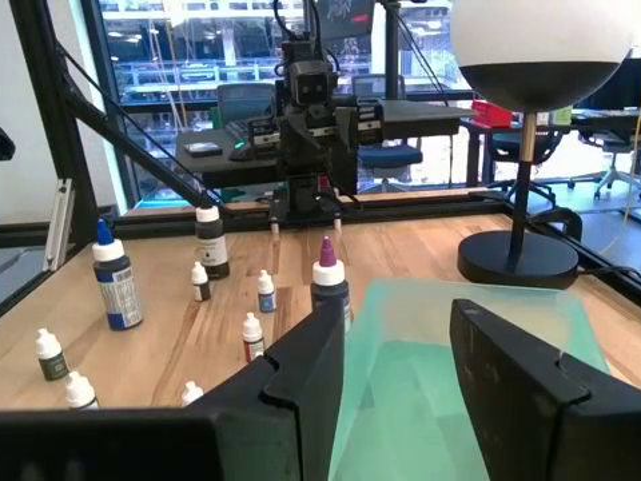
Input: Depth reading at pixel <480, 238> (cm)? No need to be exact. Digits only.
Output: 60
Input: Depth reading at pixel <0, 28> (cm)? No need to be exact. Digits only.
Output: 286
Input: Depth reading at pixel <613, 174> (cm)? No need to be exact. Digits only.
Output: 332
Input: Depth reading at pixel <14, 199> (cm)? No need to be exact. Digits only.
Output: 324
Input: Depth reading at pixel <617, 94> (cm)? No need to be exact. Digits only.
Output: 271
